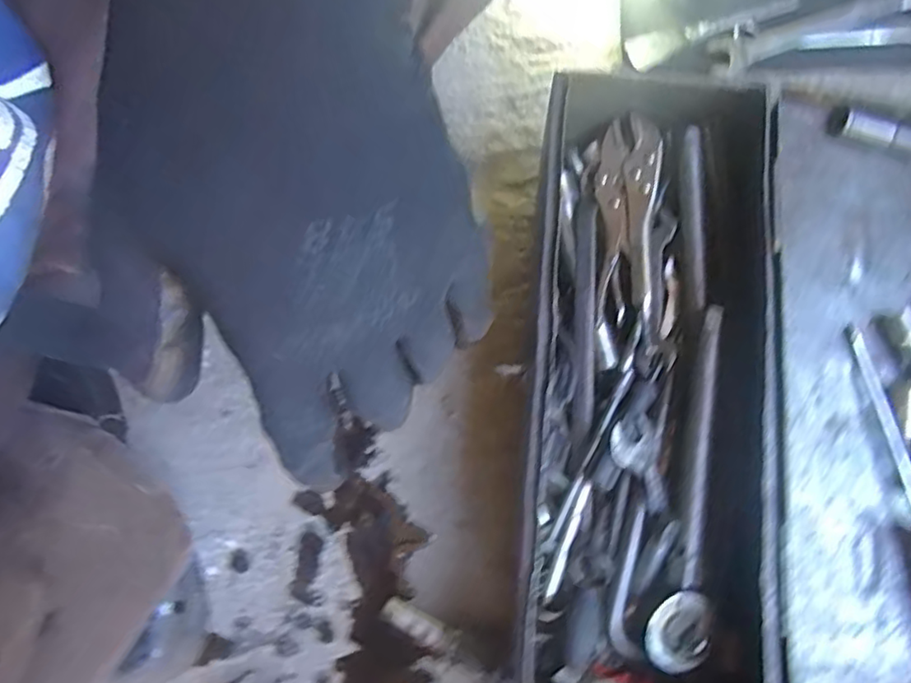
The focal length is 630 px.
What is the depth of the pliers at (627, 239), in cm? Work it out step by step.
Edge pixels: (649, 121), (648, 347)
Physical span across the view ≈ 17.8 cm
Apparent span = √((649 − 648)² + (347 − 121)²) = 226 px
Distance from the camera = focal length × physical span / apparent span = 630 × 17.8 / 226 = 49.6 cm
